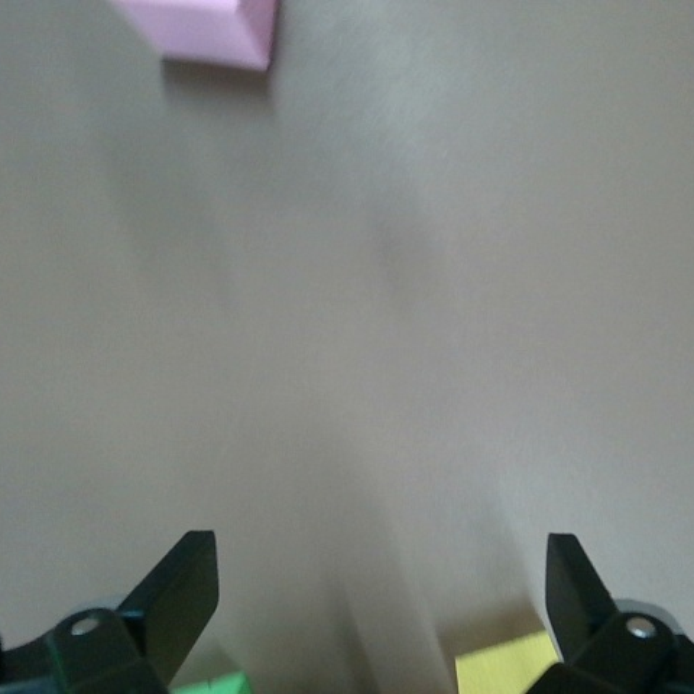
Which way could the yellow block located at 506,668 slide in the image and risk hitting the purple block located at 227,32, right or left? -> Left.
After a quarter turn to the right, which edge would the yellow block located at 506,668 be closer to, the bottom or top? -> Bottom.
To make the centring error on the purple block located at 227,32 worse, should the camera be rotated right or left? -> Right.
